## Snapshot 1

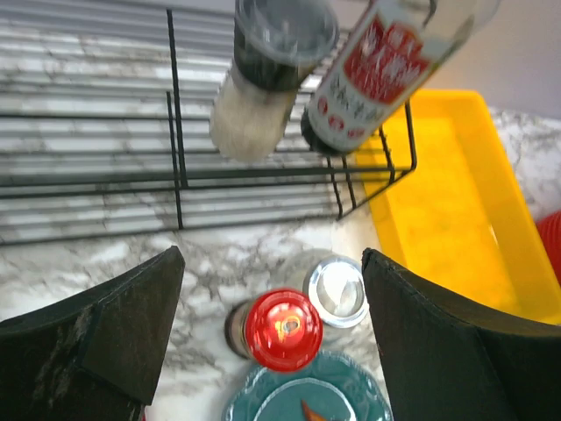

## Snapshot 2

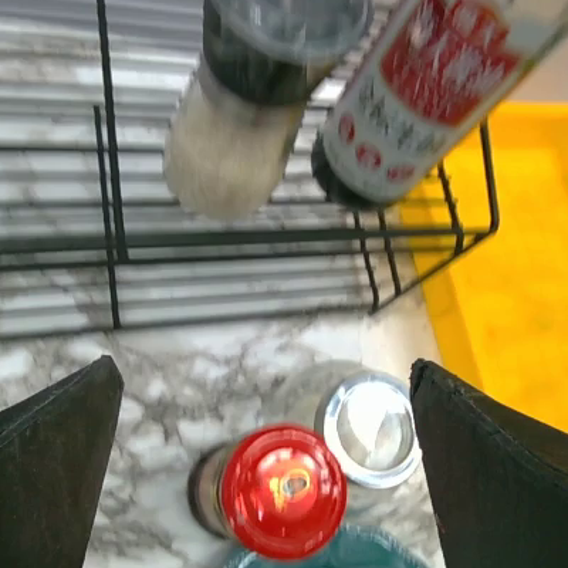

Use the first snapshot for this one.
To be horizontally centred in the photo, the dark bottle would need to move left.
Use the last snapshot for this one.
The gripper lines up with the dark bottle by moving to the right.
